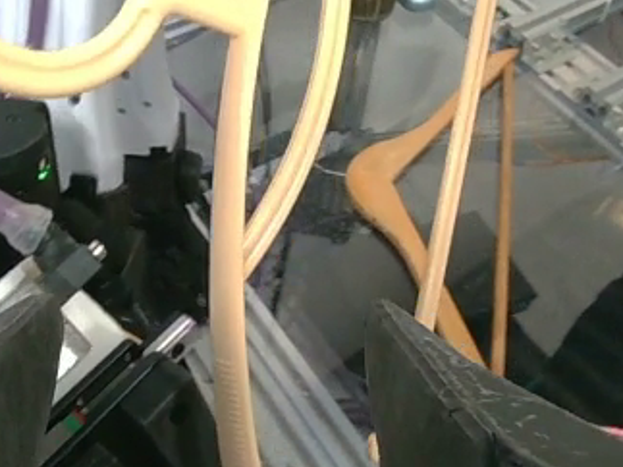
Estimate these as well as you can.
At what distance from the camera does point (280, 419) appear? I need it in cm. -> 58.4 cm
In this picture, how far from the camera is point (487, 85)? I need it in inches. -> 32.2 in
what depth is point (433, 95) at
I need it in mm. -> 819 mm
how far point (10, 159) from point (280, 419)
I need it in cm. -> 39.0 cm
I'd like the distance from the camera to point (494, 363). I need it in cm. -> 62.4 cm
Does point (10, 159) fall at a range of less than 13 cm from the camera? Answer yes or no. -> No
